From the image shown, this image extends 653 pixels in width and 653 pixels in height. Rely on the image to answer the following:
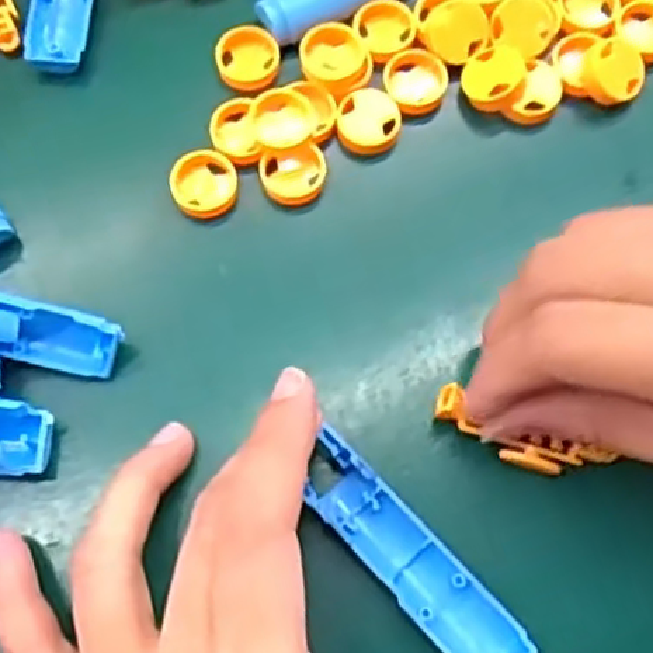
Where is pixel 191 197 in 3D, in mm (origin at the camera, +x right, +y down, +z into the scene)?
(-39, -38, 276)

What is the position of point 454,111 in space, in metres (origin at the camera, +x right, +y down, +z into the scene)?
(0.040, -0.067, 0.297)

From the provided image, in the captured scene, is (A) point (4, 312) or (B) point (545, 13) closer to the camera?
(A) point (4, 312)

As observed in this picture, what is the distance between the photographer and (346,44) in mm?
288

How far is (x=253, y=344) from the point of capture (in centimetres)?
27.4

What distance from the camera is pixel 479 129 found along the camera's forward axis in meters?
0.297

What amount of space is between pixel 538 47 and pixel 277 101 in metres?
0.081

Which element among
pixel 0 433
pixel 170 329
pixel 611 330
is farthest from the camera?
pixel 170 329

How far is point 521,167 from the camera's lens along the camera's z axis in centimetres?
29.3

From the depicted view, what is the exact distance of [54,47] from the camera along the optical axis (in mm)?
290

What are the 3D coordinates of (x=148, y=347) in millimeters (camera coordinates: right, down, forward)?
(-52, 6, 273)

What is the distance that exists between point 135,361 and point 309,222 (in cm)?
6.6

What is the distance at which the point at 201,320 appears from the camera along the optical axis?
27.5cm

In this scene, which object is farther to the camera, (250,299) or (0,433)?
(250,299)

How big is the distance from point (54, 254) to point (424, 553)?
0.136 m

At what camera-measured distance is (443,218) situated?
28.7 cm

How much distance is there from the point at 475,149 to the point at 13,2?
0.152 m

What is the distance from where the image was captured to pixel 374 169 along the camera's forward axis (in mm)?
290

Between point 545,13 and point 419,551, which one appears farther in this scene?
point 545,13

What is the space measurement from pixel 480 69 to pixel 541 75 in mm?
18

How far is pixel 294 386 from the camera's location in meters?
0.227

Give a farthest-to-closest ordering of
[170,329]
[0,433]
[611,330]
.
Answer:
[170,329]
[0,433]
[611,330]

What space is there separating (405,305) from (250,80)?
8.5cm
